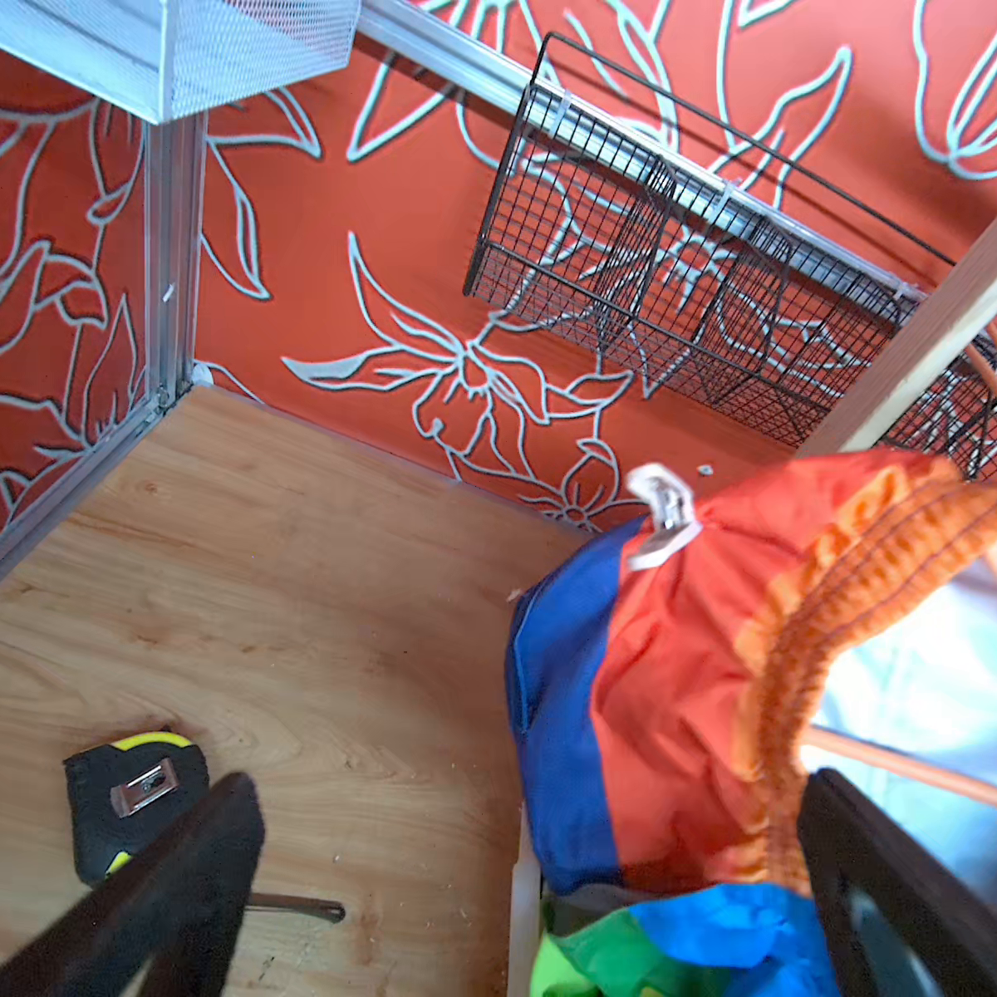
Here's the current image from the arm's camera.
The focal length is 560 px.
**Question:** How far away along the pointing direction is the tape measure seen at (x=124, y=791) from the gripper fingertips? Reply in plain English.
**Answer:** The fingertips would draw level with the tape measure seen at (x=124, y=791) after a forward move of 15.7 cm.

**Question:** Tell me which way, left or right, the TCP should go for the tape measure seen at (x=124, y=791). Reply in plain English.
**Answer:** Horizontally, the tape measure seen at (x=124, y=791) is offset from the gripper to the left.

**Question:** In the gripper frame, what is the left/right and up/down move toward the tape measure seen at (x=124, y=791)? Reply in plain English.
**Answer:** The alignment correction needed for the tape measure seen at (x=124, y=791) in the gripper's frame is 24.0 cm left and 21.6 cm down.

